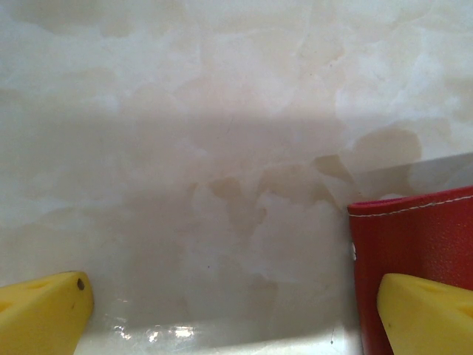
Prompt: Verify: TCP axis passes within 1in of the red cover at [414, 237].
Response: no

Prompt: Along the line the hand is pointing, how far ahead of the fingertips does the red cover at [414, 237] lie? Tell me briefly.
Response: Looking down the gripper's axis, the fingertips are behind the red cover at [414, 237] by 0.3in.

